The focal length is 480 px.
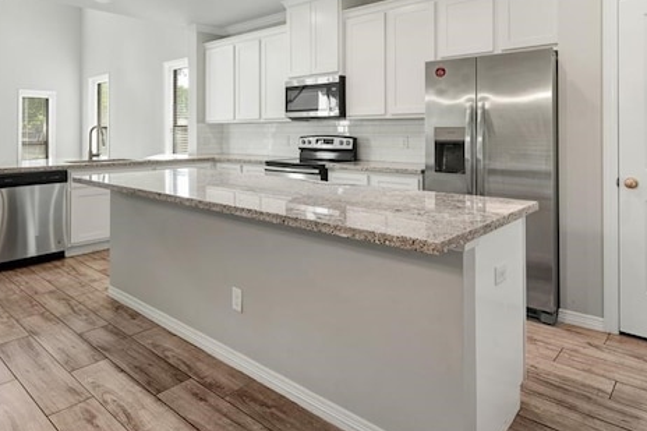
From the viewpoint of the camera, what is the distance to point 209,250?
8.39 feet

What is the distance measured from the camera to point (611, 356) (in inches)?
110

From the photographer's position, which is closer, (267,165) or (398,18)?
(398,18)

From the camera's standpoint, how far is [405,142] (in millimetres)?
4824

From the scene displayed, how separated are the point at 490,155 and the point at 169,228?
2.14 metres

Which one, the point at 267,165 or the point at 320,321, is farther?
the point at 267,165

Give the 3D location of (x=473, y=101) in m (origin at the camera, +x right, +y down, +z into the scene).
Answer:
(1.01, -0.78, 3.34)

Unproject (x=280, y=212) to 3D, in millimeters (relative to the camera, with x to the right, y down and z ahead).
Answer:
(-166, -12, 1832)

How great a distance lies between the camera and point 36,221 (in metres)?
4.24

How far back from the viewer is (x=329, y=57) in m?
4.78

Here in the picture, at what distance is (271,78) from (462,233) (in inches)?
174

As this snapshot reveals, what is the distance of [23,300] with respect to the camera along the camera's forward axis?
11.0 feet

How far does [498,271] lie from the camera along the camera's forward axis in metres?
1.84

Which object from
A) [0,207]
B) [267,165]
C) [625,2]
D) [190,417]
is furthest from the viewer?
[267,165]

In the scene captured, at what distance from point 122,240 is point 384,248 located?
2.24m

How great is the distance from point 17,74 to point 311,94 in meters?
7.16

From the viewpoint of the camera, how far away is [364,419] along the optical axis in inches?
76.3

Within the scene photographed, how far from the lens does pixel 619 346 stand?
115 inches

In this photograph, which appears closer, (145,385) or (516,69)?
(145,385)

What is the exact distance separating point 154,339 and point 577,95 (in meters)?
2.98

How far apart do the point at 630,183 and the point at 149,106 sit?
688 cm

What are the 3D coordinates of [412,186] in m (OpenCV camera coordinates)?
(0.72, -0.25, 4.04)

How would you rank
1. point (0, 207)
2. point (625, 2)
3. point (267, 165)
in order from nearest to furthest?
1. point (625, 2)
2. point (0, 207)
3. point (267, 165)
